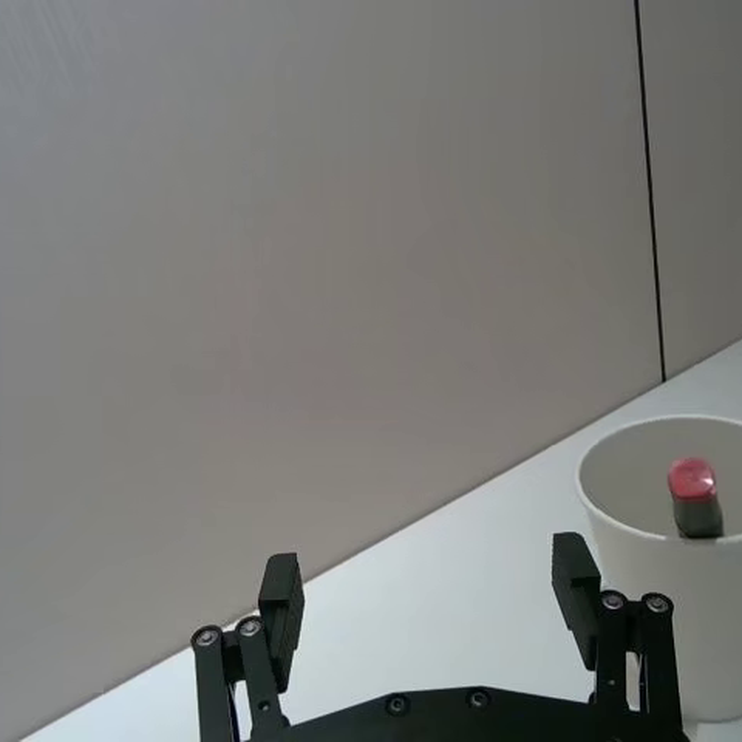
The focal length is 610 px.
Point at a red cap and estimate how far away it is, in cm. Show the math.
Pixel: (690, 475)
Endpoints: (668, 479), (714, 479)
Size in pixels = 714 − 668 = 46 px
Actual size ≈ 1.3 cm
Distance = focal length × actual size / size in pixels = 610 × 1.3 / 46 = 17.2 cm
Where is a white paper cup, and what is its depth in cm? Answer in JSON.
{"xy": [728, 583], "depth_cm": 21.4}
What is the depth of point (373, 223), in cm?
36.6
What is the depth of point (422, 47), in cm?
35.2
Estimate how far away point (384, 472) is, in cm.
41.5
